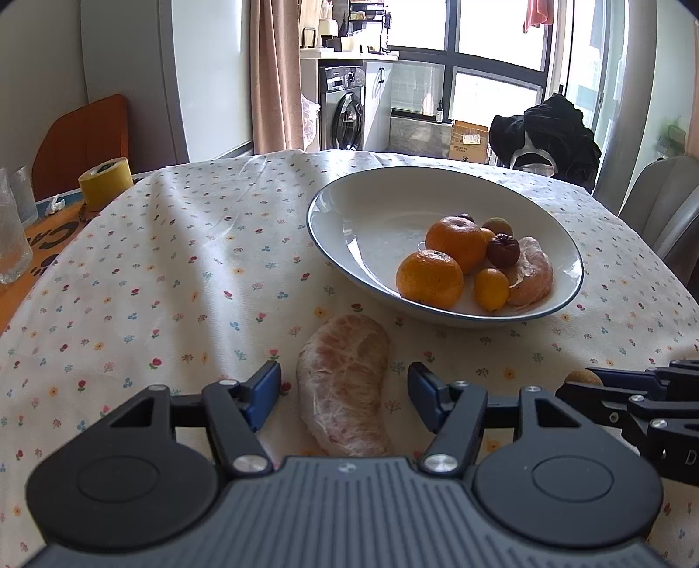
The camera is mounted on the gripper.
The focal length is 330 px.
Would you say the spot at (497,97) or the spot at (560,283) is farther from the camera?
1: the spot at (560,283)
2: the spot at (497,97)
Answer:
2
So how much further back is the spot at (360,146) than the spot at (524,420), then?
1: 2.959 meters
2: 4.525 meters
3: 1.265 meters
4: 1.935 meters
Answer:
4
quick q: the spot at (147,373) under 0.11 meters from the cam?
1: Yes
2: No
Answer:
2
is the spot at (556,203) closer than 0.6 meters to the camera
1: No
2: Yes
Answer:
2
